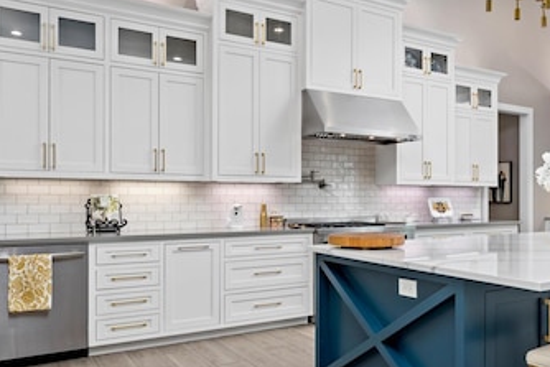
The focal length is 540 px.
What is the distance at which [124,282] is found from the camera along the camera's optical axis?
13.5 feet

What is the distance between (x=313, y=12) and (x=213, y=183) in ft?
5.92

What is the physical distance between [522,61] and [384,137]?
140 inches

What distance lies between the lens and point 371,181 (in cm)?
598

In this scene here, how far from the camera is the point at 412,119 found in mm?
5556

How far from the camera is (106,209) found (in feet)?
14.5

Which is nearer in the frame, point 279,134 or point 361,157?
point 279,134

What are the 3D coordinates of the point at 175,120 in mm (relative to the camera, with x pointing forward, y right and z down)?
(4616, -809, -503)

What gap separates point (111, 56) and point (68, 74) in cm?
35

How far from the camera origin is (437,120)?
6028 mm

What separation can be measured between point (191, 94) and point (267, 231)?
1.32 metres

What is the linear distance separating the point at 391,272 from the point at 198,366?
1827mm

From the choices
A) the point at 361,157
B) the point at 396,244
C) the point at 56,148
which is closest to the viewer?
the point at 396,244

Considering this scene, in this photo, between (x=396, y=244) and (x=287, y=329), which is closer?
(x=396, y=244)

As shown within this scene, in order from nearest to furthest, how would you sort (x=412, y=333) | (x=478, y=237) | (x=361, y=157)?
(x=412, y=333) → (x=478, y=237) → (x=361, y=157)

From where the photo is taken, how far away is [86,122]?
170 inches

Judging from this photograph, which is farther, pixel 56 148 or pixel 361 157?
pixel 361 157

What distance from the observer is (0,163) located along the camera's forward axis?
13.2 ft

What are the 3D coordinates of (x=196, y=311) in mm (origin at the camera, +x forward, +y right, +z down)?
(4345, -624, 1046)

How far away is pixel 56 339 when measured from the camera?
153 inches

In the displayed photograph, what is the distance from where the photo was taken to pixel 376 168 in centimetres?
600

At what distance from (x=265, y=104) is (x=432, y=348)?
10.1ft

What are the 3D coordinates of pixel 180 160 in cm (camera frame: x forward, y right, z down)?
(461, -77, -18)
